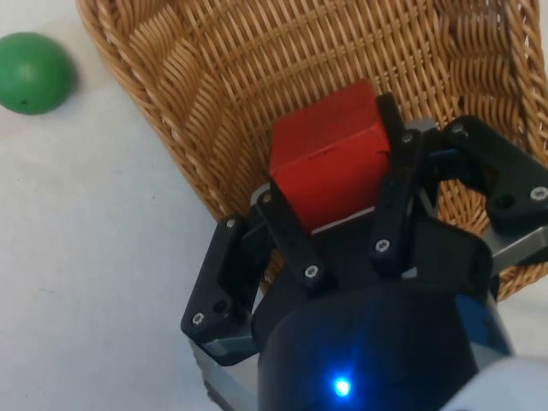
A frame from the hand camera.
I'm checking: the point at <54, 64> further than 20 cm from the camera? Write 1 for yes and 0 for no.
1
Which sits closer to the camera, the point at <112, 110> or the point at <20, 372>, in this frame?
point at <112, 110>
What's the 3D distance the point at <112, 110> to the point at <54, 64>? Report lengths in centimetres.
5.2
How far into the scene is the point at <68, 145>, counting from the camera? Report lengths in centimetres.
33.4
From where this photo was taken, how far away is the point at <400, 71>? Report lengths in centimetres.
31.5
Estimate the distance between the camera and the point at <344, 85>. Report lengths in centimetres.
31.6
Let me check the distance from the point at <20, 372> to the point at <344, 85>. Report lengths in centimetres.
36.5
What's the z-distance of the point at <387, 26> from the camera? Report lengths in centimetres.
30.0
